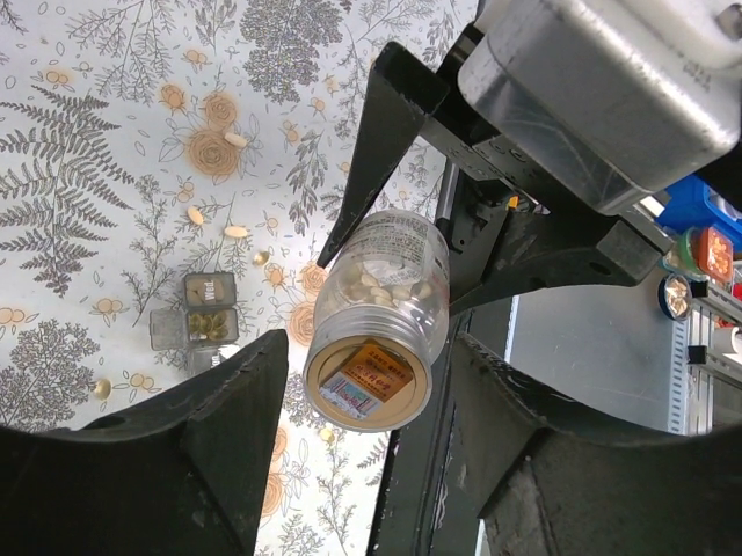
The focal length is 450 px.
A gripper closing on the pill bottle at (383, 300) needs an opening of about 4.9 cm.
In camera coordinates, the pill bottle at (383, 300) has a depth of 14.8 cm.
